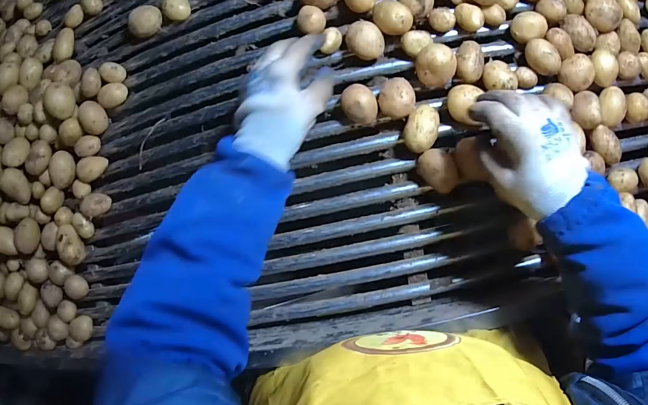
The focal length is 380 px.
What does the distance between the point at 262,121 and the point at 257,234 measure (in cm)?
10.5

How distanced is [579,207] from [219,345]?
0.322 meters

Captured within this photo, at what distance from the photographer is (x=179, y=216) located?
31.7cm

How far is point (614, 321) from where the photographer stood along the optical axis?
23.6 centimetres

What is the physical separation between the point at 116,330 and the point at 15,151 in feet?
1.447

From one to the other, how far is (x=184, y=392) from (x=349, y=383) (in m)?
0.123

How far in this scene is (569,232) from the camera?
262 mm

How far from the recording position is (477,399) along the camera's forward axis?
0.155 m

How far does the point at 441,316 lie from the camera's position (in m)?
0.418

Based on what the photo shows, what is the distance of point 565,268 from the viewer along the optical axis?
28.3 centimetres

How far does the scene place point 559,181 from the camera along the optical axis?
0.892 feet

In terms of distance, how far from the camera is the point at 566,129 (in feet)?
0.937

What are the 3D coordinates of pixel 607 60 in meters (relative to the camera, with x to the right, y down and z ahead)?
(0.363, -0.188, 0.369)

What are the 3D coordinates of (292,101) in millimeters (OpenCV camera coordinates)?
(-30, -95, 350)

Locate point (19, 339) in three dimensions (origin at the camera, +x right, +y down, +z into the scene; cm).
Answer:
(-59.8, 26.1, 53.2)

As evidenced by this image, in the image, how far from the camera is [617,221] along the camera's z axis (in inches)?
9.47

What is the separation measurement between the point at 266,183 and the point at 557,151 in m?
0.254
